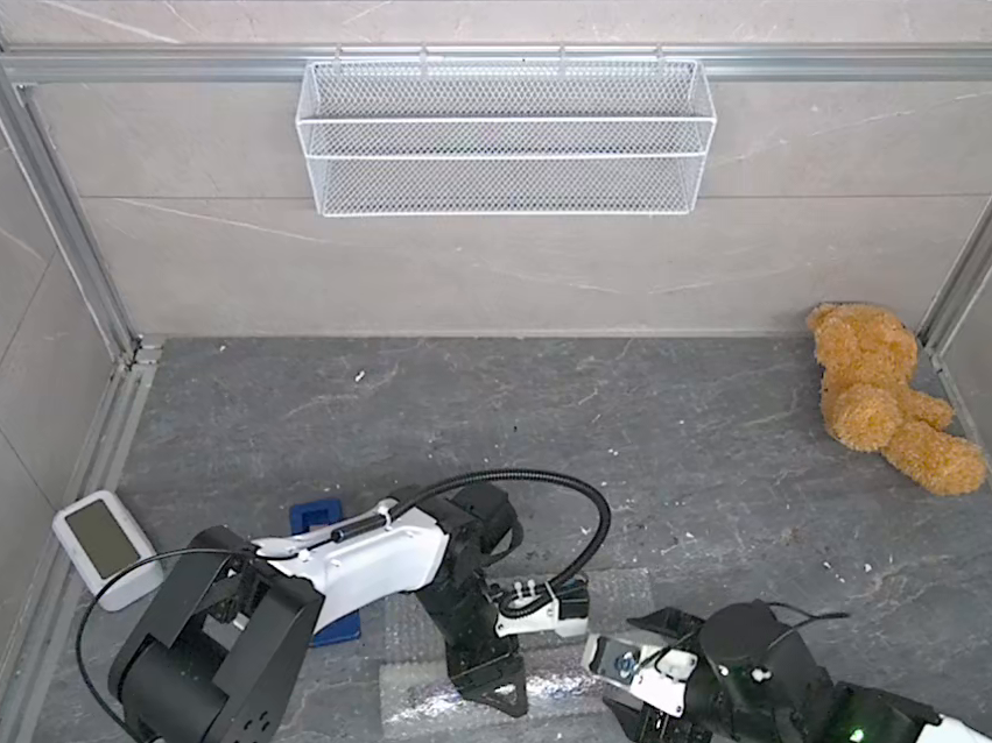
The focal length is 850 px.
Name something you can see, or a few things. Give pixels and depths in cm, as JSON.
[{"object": "tan teddy bear", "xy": [862, 412], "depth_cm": 95.4}]
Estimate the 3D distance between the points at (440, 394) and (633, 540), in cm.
33.8
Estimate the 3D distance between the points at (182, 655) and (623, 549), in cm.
60.8
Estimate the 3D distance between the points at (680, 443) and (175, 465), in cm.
65.4
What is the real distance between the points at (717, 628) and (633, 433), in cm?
50.5
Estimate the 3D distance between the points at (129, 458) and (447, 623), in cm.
55.0
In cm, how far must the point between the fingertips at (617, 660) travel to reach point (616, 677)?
13.8
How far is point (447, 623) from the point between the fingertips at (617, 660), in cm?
16.8
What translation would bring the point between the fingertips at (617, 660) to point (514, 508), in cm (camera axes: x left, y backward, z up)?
9.8, -1.0, 14.5
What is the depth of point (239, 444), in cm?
111.5
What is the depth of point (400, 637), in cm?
93.8
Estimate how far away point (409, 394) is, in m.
1.179
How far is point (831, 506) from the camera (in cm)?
105.2
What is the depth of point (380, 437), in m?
1.125
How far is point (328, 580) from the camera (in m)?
0.545
